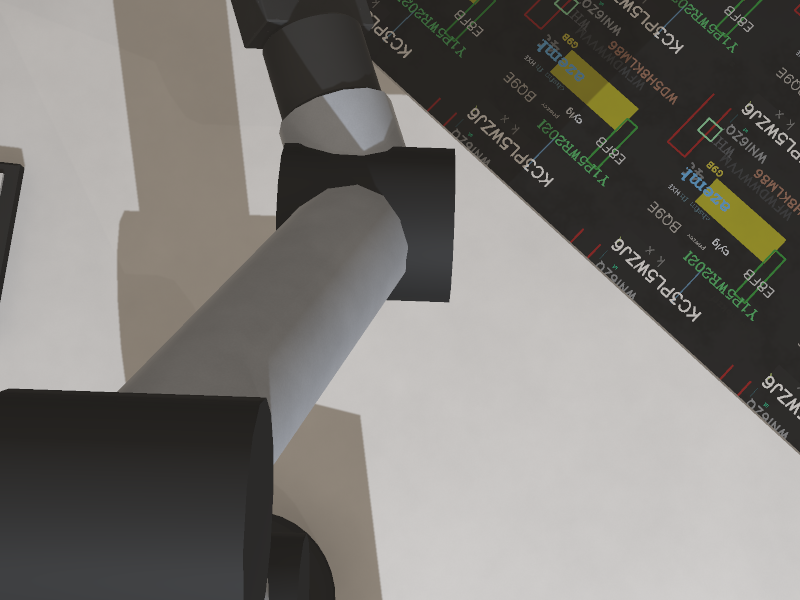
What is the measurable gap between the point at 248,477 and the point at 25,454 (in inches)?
3.05

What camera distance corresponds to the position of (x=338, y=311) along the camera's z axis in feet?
1.889

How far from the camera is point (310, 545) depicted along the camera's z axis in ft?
2.654

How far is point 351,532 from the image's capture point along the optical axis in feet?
2.768

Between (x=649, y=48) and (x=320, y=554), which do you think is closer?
(x=320, y=554)

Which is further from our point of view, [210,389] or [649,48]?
[649,48]

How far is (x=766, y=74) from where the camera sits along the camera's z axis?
1.741m

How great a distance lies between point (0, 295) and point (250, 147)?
0.681 ft

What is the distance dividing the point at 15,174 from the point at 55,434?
19.64 inches

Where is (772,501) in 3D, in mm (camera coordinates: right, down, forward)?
(258, 140, 848)

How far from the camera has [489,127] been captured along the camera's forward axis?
172.6 cm

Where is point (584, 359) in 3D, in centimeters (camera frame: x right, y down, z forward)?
(13.1, 4.2, 86.7)

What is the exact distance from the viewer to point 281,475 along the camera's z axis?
0.851 meters

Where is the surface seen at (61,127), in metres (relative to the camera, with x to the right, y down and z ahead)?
(-0.249, -0.127, 0.899)

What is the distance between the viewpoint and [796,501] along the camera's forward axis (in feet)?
2.782

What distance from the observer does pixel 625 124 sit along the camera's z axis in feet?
5.665

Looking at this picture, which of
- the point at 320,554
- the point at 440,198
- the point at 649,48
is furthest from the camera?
the point at 649,48

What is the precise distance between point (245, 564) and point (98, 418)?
0.243ft

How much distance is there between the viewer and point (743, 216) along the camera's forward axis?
5.582ft

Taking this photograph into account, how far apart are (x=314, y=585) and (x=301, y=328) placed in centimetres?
31.3

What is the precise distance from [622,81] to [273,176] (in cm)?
96.6

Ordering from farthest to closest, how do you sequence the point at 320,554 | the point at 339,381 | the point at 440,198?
the point at 339,381 → the point at 320,554 → the point at 440,198

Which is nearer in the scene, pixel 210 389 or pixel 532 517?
pixel 210 389
